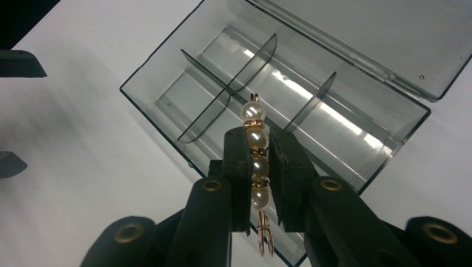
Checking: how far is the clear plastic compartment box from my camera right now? 7.4 in
